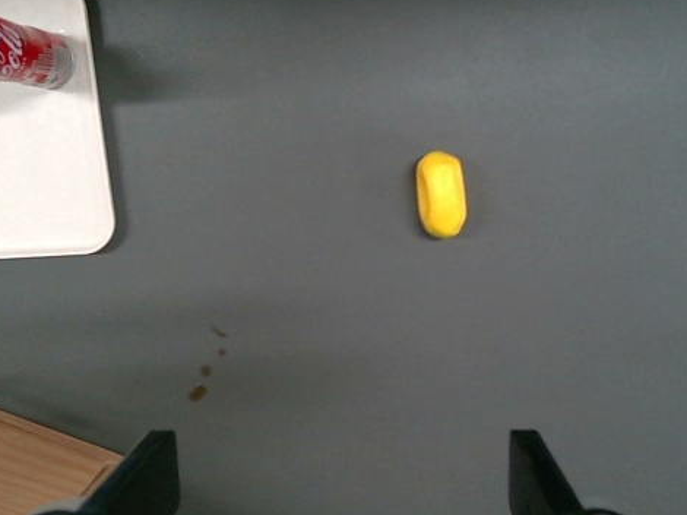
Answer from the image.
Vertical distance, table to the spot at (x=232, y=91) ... 0 centimetres
